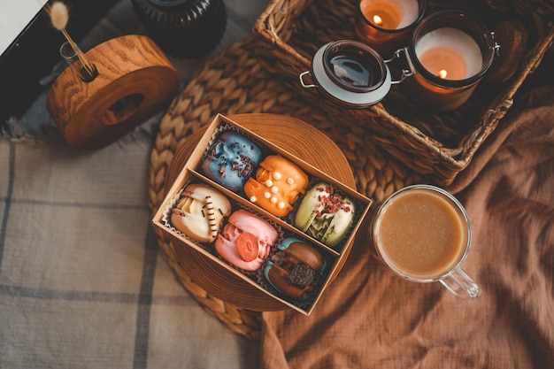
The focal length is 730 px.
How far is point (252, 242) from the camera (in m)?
0.720
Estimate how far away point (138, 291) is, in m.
0.830
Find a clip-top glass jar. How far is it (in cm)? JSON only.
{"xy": [427, 60], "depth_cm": 78.5}
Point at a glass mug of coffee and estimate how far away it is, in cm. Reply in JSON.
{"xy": [425, 237], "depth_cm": 75.4}
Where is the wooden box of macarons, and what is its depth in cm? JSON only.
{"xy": [263, 213], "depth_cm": 73.2}
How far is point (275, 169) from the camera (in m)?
0.734
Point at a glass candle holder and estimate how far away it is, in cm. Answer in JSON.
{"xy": [448, 59], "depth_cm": 78.5}
